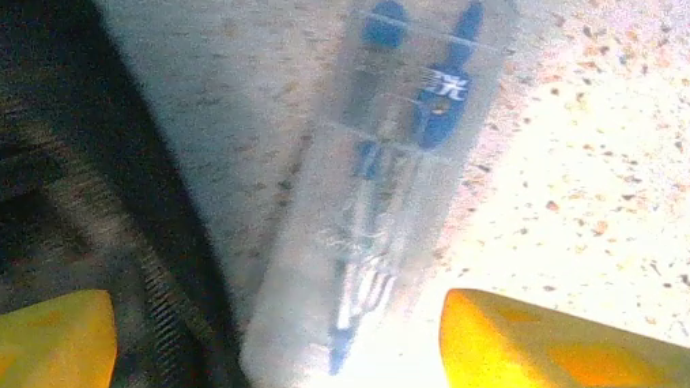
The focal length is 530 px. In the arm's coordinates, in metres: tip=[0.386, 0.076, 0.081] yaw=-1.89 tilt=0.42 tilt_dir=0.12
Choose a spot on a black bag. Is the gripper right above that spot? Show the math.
Black bag: pixel (59, 179)
Spot straight below the gripper: (319, 213)
Offset right in the picture ≈ -0.052 m
Offset up in the picture ≈ 0.021 m
Picture right, in the arm's axes = (cos(yaw), sin(yaw)) = (cos(-1.89), sin(-1.89)) = (-0.314, -0.949)
Picture up, in the arm's axes = (-sin(yaw), cos(yaw)) = (0.949, -0.314)
Move = offset right * picture right + offset up * picture up = -0.052 * (-0.314, -0.949) + 0.021 * (0.949, -0.314) = (0.036, 0.043) m
New position = tip + move = (0.386, 0.076) + (0.036, 0.043) = (0.422, 0.119) m
Distance to move = sqrt(0.036^2 + 0.043^2) = 0.056 m
Lined up (within 0.02 m)? 0.056 >= 0.02, so no
